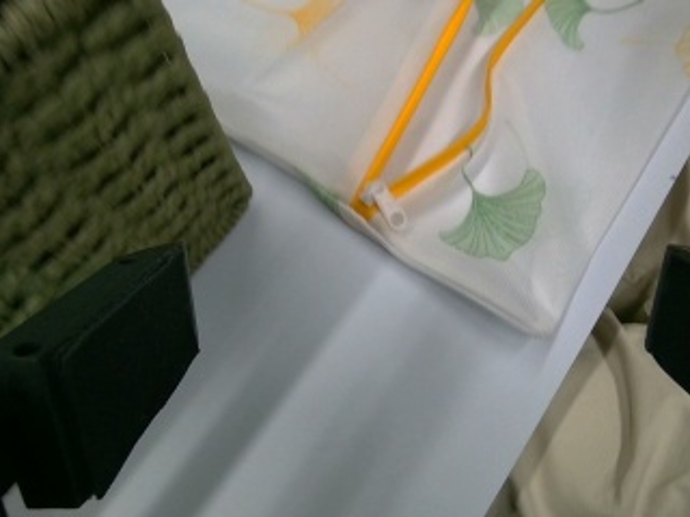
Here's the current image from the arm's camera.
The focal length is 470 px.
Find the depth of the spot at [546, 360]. Close to 0.187 m.
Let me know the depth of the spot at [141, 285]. The spot at [141, 285] sits about 0.080 m away.
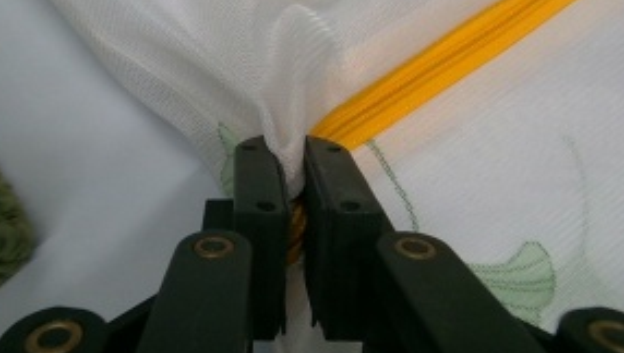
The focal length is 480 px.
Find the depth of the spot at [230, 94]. Close to 0.105 m.
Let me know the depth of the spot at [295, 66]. The spot at [295, 66] sits about 0.108 m away.
